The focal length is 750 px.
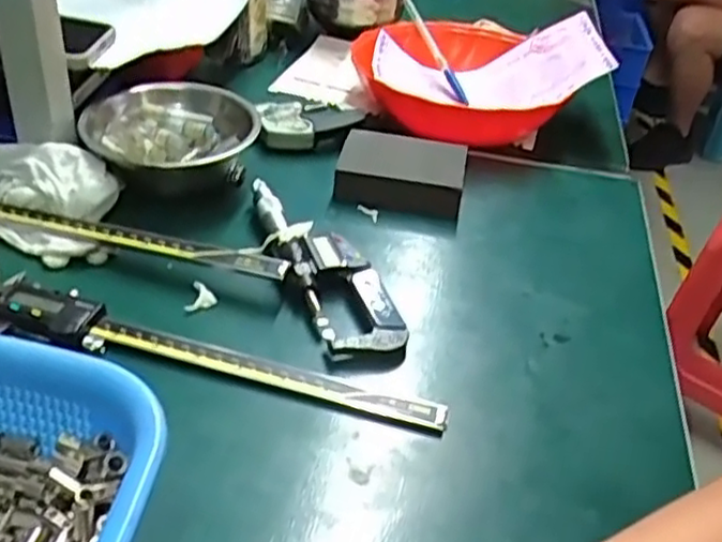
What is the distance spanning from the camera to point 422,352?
444 mm

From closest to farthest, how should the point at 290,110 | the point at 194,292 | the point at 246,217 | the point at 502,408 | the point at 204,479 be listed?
1. the point at 204,479
2. the point at 502,408
3. the point at 194,292
4. the point at 246,217
5. the point at 290,110

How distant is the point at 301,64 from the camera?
0.758 metres

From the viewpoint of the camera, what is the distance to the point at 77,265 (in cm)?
48.2

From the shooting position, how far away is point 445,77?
0.716m

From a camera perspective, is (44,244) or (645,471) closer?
(645,471)

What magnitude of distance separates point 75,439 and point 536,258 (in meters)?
0.331

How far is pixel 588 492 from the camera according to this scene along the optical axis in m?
0.368

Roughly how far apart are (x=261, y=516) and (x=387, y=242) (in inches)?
9.20

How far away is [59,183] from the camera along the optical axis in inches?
19.71

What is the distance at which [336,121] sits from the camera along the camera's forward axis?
0.621m

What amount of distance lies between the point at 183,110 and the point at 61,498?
34.4 cm

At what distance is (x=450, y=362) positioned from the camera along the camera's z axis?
1.421ft

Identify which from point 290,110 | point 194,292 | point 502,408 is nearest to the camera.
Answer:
point 502,408

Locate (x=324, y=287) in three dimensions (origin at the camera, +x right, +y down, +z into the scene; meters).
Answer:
(-0.023, 0.010, 0.468)

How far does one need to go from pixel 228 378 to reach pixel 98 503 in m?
0.116

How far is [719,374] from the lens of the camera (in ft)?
4.425

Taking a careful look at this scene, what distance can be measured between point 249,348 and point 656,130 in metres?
2.011

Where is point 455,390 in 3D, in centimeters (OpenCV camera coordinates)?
(5.2, 6.6, 41.2)

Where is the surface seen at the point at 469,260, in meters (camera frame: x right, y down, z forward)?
(0.075, -0.007, 0.518)

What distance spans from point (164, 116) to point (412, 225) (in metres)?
0.212

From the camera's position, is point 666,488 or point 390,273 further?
point 390,273

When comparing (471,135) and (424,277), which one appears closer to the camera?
(424,277)
